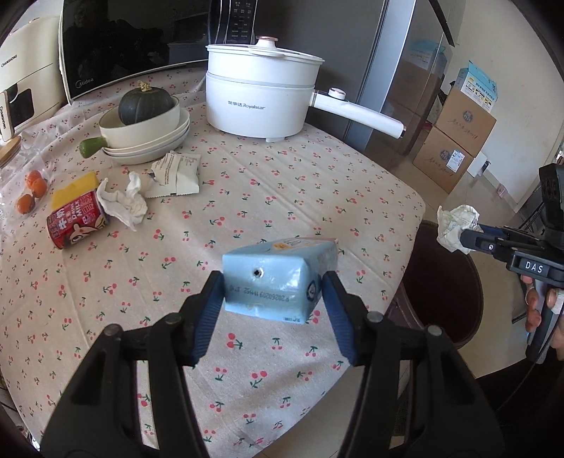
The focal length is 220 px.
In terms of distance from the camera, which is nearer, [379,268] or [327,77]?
[379,268]

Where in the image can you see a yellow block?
(74,185)

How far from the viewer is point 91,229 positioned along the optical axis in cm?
19.5

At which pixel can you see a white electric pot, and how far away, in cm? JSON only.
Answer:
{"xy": [261, 102], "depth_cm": 32.6}

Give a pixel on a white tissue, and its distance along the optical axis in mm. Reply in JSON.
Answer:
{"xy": [123, 200], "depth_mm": 244}

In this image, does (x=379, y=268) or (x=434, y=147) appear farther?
(x=434, y=147)

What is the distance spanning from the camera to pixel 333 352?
0.543 ft

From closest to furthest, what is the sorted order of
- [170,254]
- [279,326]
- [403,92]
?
[279,326] → [170,254] → [403,92]

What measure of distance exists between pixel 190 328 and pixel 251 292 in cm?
3.7

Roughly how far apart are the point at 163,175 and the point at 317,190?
0.223m

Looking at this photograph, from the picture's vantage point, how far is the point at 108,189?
26.5 centimetres

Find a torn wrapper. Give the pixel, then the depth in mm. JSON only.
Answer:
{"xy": [176, 174], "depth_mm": 268}

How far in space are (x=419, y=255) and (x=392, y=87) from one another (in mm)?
407

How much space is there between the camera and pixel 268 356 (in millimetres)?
165

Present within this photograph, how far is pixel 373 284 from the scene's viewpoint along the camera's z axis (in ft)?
0.722

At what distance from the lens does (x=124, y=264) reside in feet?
0.656

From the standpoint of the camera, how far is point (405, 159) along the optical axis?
3.727 feet

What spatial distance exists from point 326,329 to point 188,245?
0.170 m

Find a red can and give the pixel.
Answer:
(78, 223)

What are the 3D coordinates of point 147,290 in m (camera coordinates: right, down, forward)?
(-0.128, 0.070, 0.188)

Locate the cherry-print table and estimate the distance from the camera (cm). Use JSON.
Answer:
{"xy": [282, 183], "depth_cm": 31.9}

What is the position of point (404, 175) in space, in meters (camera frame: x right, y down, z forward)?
(0.713, -0.248, 0.999)

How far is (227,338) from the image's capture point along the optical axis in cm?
17.4
